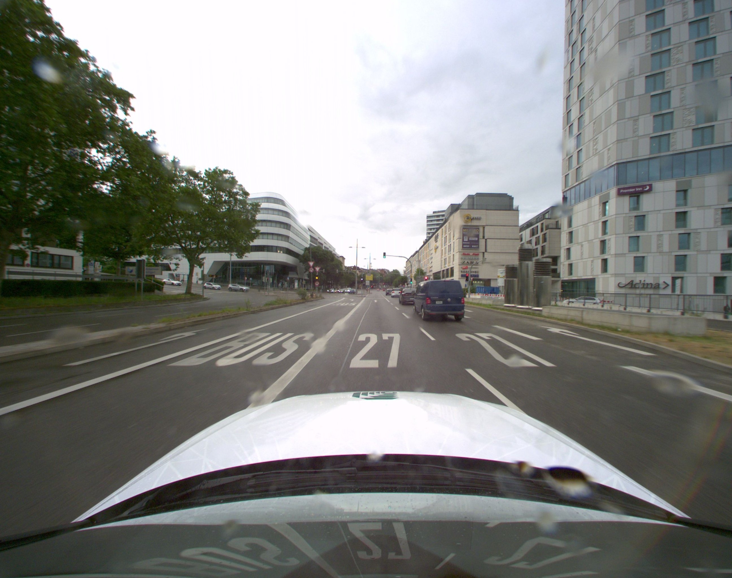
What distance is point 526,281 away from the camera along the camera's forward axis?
17.2 m

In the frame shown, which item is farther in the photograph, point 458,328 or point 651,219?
point 651,219

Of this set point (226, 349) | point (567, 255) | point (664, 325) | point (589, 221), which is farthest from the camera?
point (567, 255)

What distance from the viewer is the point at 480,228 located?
67048 mm

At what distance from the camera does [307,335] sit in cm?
909

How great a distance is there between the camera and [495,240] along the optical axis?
6649cm

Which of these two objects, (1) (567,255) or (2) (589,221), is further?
(1) (567,255)

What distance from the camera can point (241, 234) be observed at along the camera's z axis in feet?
129

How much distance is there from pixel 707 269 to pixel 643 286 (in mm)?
6486

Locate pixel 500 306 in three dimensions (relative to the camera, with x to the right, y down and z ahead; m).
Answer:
(9.43, 1.41, 19.95)

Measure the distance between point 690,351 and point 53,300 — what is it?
1265 inches

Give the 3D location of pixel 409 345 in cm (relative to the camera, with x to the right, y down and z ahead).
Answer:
(105, 155, 746)

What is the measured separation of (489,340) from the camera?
8069 mm

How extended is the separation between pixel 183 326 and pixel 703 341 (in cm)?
1673

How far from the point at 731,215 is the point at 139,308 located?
66.4m

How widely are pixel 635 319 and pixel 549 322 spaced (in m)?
3.08

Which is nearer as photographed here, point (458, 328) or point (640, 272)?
point (458, 328)

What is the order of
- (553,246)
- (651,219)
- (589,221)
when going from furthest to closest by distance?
(553,246) > (589,221) > (651,219)

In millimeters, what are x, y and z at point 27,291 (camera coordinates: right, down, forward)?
(-26667, 355, 21263)

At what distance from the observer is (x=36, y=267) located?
97.9ft

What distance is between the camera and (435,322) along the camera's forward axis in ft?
41.1

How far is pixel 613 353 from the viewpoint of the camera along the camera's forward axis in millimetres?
6344

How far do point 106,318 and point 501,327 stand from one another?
20615 mm
